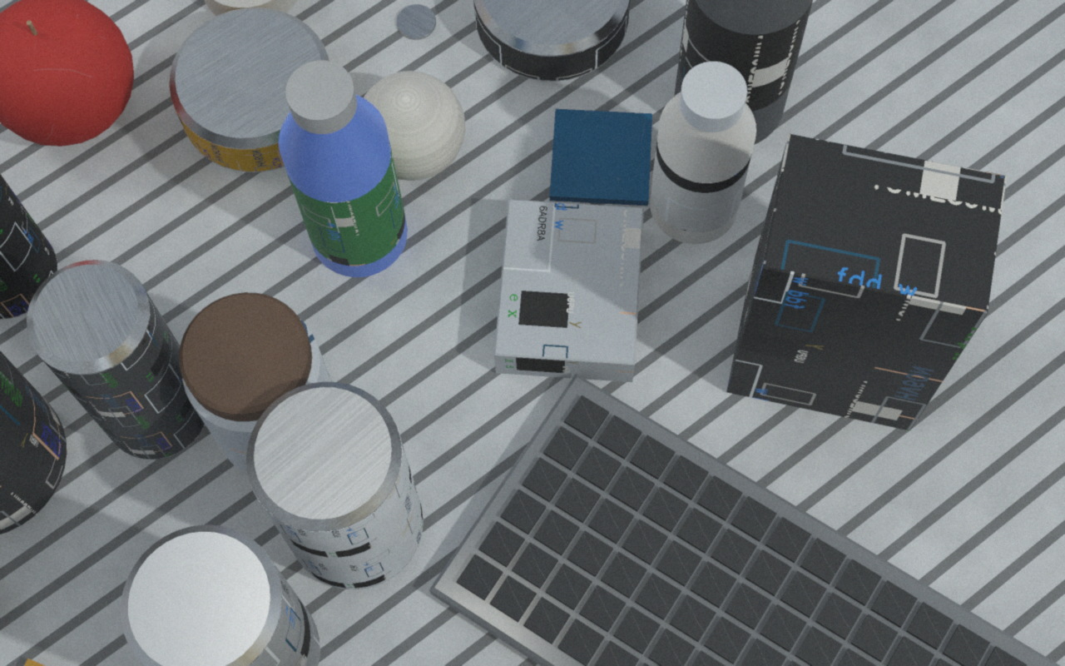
- Judging from the image, how far is the jar at (x=245, y=365) from the bottle at (x=342, y=171)? Use cm.
- around 10.0 cm
- How far is the ball at (x=419, y=122) from me, looking through this camera? Use cm.
- around 81.3 cm
- Which is the far one, point (x=107, y=223) or the bottle at (x=342, y=171)?
- point (x=107, y=223)
- In this image, is the jar at (x=245, y=365) over 100 cm away from the camera? Return a boolean.
- false
